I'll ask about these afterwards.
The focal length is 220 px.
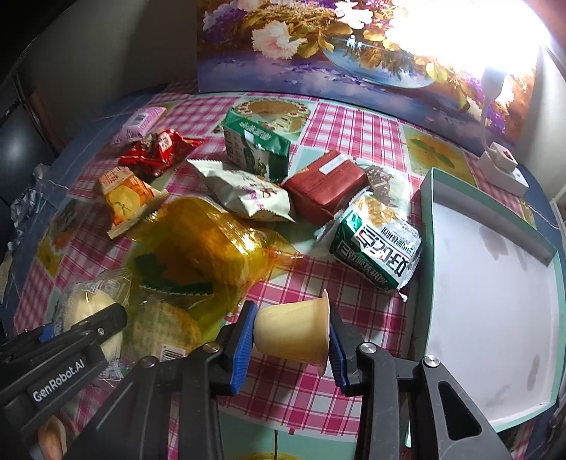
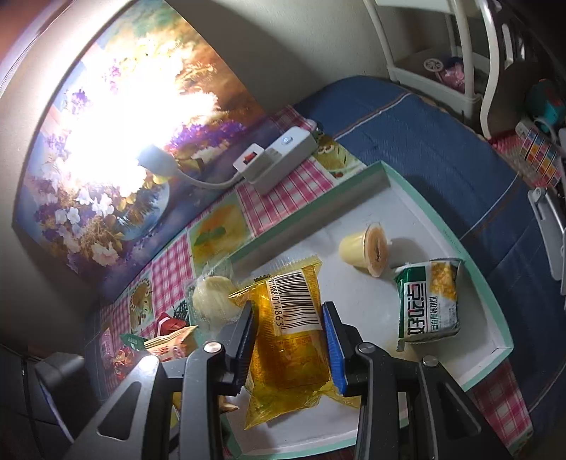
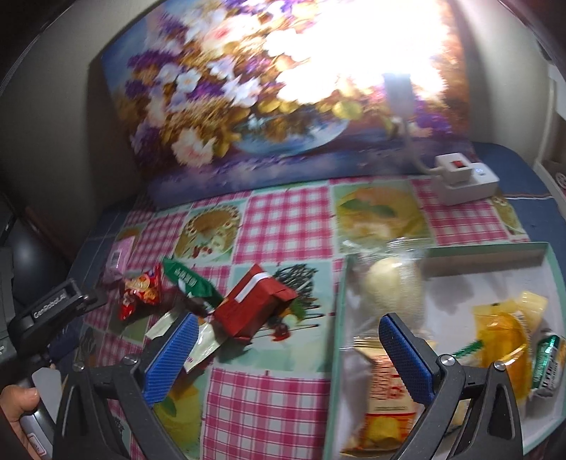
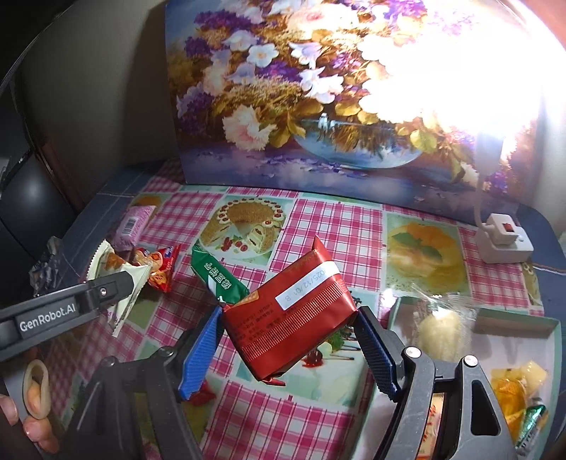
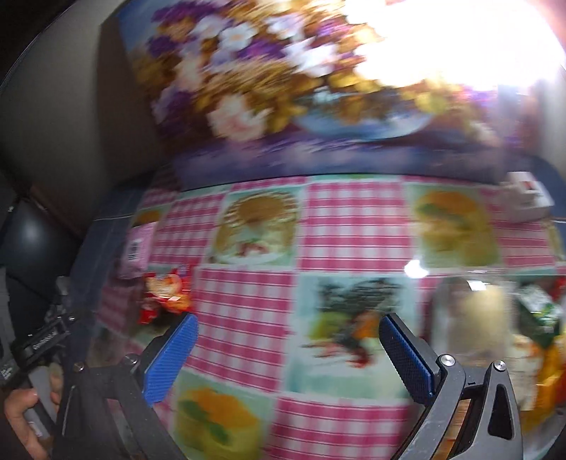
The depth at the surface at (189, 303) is 22.2 cm.
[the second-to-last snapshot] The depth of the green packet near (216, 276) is 20.1 cm.
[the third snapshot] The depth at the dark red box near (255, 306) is 19.8 cm.
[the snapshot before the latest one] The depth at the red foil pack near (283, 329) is 9.6 cm.
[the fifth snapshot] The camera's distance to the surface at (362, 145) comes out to 23.4 cm.
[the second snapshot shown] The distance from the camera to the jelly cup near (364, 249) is 17.3 cm.
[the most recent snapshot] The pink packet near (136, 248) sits 27.6 cm from the camera.
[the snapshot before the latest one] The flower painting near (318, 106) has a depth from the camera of 23.2 cm.
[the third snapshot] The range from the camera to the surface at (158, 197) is 38.4 cm.
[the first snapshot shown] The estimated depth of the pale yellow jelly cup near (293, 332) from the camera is 9.1 cm.
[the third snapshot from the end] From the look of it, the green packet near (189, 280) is 21.8 cm from the camera.
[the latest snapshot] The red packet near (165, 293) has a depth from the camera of 21.1 cm.
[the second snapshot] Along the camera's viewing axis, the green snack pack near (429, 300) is 14.2 cm out.
